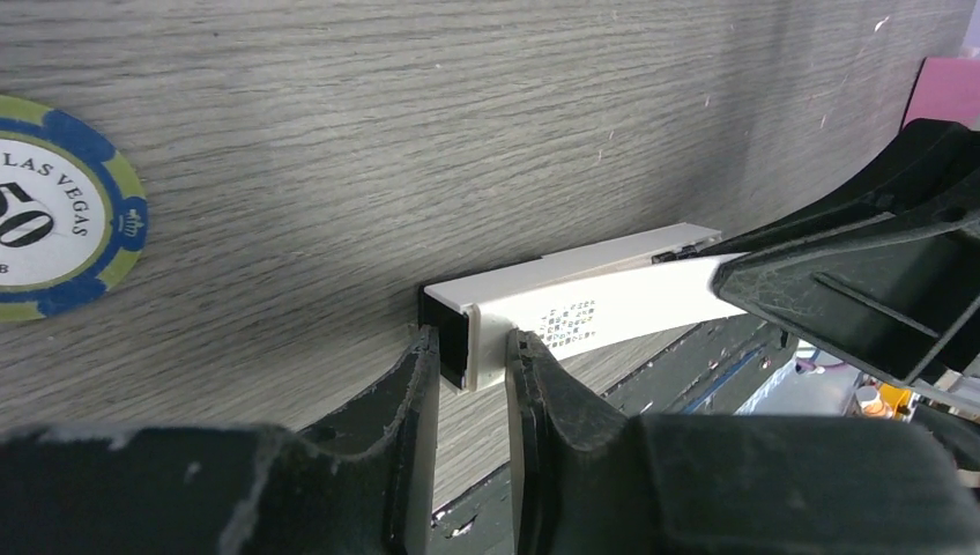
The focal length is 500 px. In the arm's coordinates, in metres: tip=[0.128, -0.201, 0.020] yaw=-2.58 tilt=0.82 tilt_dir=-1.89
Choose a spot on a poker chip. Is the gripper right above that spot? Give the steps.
Poker chip: pixel (73, 197)
Where the gripper would land: (479, 340)
Gap right in the picture ≈ -0.083 m
Gap up in the picture ≈ 0.052 m
Picture right, in the arm's axes = (cos(yaw), sin(yaw)) = (cos(-2.58), sin(-2.58)) = (-0.846, -0.533)
Picture up, in the arm's axes = (-sin(yaw), cos(yaw)) = (0.533, -0.846)
Move = gap right · picture right + gap up · picture up = -0.083 · (-0.846, -0.533) + 0.052 · (0.533, -0.846) = (0.098, 0.000) m
Target = tip + move = (0.128, -0.201) + (0.098, 0.000) = (0.226, -0.201) m
Distance to move = √(0.098² + 0.000²) = 0.098 m
Lined up (within 0.02 m)? 0.098 ≥ 0.02, so no
